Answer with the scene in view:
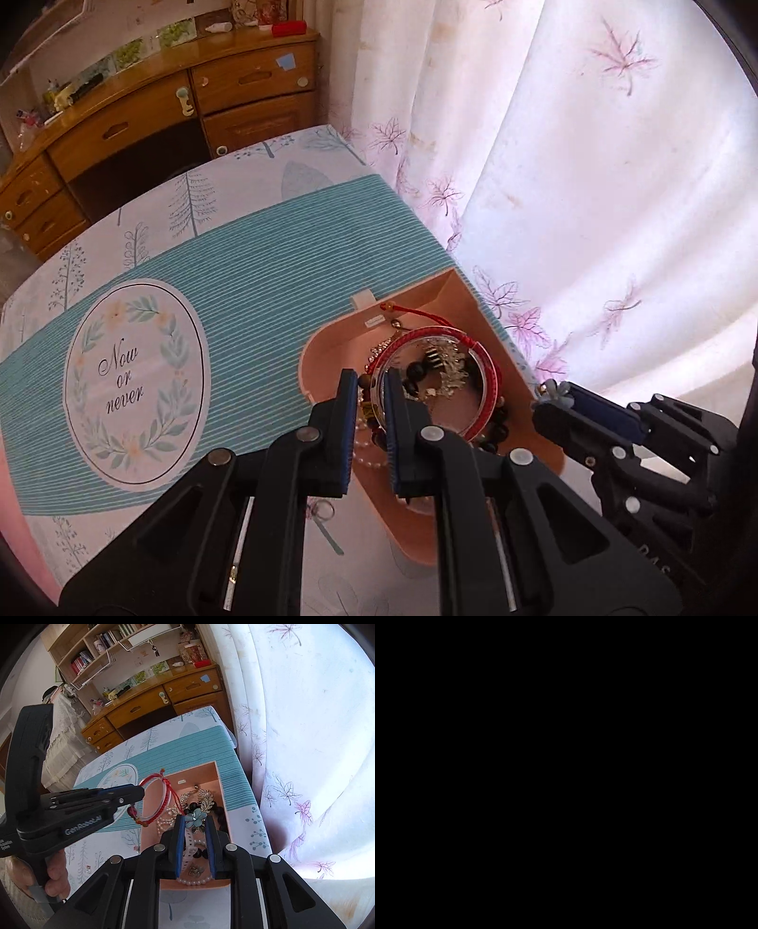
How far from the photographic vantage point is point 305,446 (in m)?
0.075

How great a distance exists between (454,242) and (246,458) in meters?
0.397

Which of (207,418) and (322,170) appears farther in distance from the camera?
(322,170)

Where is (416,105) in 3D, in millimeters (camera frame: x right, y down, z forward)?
(67, -291, 367)

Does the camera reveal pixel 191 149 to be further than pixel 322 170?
Yes

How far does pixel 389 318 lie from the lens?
0.739 feet

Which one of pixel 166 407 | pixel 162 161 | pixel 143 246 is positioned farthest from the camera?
pixel 162 161

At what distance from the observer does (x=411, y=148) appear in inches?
16.69

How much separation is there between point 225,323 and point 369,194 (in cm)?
19.9

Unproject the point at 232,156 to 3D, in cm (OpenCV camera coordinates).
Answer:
(-18.8, -19.1, 32.7)

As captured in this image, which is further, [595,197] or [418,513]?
[595,197]

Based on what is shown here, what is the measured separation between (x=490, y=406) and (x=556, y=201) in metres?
0.224

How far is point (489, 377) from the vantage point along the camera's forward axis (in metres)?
0.148

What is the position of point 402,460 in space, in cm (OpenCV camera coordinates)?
(0.9, 4.6, 7.3)

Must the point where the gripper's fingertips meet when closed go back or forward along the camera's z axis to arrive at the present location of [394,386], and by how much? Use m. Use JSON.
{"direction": "back", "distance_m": 0.023}

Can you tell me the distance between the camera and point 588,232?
0.787 ft

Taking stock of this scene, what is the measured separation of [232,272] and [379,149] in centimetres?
48.1

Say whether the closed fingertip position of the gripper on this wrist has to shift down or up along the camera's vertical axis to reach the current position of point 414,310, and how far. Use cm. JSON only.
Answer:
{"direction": "up", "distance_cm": 2.5}

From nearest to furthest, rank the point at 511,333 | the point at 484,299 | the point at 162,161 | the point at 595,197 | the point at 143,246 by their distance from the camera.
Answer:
1. the point at 595,197
2. the point at 143,246
3. the point at 484,299
4. the point at 511,333
5. the point at 162,161

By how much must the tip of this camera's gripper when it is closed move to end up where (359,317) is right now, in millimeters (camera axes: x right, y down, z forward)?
(-8, -22, 64)

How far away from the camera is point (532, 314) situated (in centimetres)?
40.9

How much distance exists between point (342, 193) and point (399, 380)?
0.814 ft

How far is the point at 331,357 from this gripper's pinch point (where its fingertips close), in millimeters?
90

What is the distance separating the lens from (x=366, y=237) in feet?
0.912

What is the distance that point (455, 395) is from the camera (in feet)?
0.681

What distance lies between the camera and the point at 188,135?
23.85 inches

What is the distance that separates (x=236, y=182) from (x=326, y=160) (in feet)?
0.377
